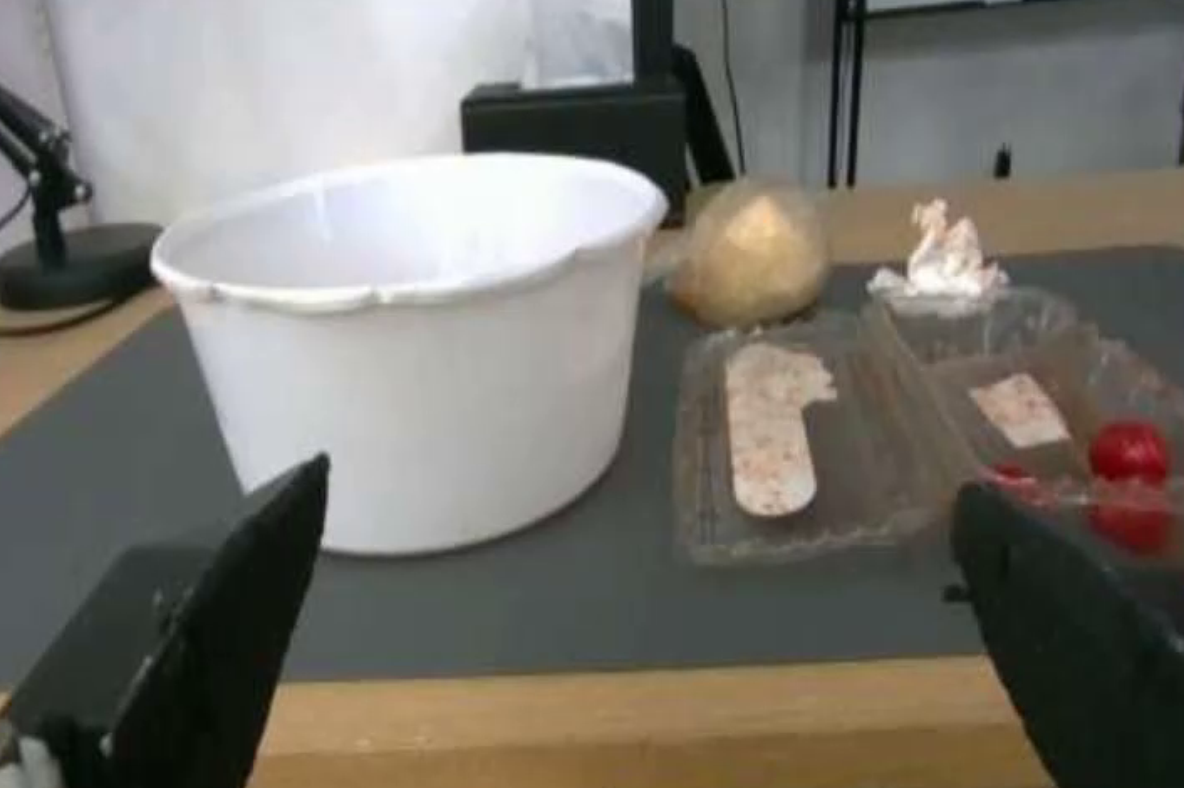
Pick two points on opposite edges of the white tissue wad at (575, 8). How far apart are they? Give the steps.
Real size ~ 10.0 cm
Edges: (519, 13), (629, 5)
Size in pixels = sqrt((629 - 519)**2 + (13 - 5)**2) = 110 px
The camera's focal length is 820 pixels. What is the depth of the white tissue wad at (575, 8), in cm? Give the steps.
Depth = focal length * real size / size in pixels = 820 * 10.0 / 110 = 74.5 cm
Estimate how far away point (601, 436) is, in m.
0.366
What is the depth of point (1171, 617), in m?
0.087
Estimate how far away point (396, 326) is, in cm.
28.8
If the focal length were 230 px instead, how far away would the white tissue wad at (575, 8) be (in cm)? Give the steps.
Depth = focal length * real size / size in pixels = 230 * 10.0 / 110 = 20.9 cm
